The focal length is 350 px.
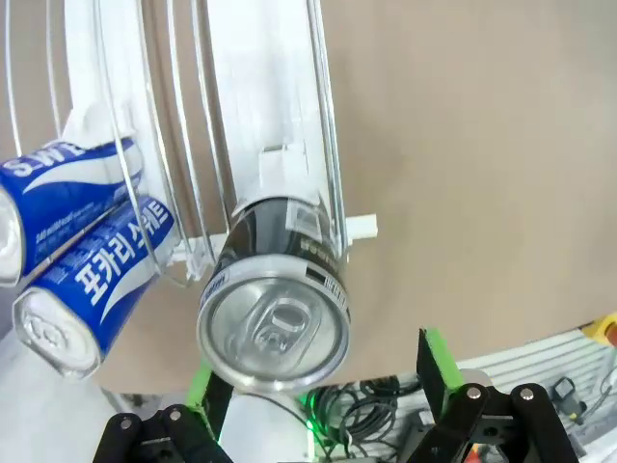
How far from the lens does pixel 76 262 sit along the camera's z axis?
0.138 m

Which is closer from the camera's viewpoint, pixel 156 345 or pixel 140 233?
pixel 140 233

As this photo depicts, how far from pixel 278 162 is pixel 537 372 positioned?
0.628 meters

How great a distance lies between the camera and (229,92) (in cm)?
21.1

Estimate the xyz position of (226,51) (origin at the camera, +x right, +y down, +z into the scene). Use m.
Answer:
(-0.055, -0.120, 0.200)

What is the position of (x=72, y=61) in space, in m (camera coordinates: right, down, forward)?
(-0.175, -0.129, 0.191)

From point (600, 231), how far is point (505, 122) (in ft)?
0.566

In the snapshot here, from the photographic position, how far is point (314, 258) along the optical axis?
12.1 centimetres

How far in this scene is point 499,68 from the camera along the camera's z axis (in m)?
0.214

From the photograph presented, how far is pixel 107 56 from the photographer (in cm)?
19.4

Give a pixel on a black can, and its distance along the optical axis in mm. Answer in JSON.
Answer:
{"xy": [272, 323], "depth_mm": 113}

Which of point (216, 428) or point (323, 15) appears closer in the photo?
point (216, 428)

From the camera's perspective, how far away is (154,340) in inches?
11.78

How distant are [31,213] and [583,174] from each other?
0.392 m

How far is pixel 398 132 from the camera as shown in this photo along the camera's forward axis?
234 millimetres

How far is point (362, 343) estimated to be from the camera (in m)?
0.305

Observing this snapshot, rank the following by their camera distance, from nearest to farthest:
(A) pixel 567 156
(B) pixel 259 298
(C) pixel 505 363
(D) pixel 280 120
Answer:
(B) pixel 259 298 < (D) pixel 280 120 < (A) pixel 567 156 < (C) pixel 505 363

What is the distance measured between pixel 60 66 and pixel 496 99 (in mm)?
331
